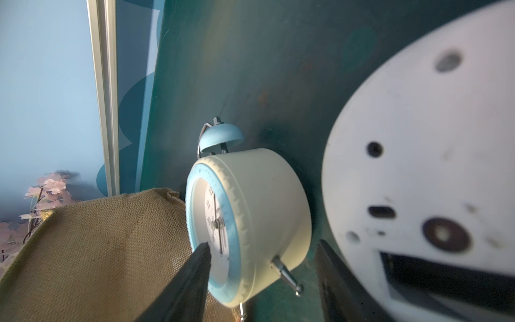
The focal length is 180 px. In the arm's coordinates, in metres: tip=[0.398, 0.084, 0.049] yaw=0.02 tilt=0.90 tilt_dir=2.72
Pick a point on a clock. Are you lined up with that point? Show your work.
Clock: at (251, 223)
Going straight down, the gripper lands at: (257, 259)
Gap right in the picture ≈ -0.001 m
Gap up in the picture ≈ 0.020 m
Picture right, in the arm's axes = (cos(yaw), sin(yaw)) = (cos(0.02), sin(0.02)) = (1.000, 0.020)
Picture up, in the arm's axes = (-sin(yaw), cos(yaw)) = (-0.020, 1.000)
Move = gap right × picture right + gap up × picture up = -0.001 × (1.000, 0.020) + 0.020 × (-0.020, 1.000) = (-0.001, 0.020) m
Target = tip + move = (0.398, 0.084) + (-0.001, 0.020) = (0.397, 0.104) m
Length of the move = √((-0.001)² + 0.020²) = 0.02002 m
Lined up (within 0.02 m)? 0.02002 ≥ 0.02, so no
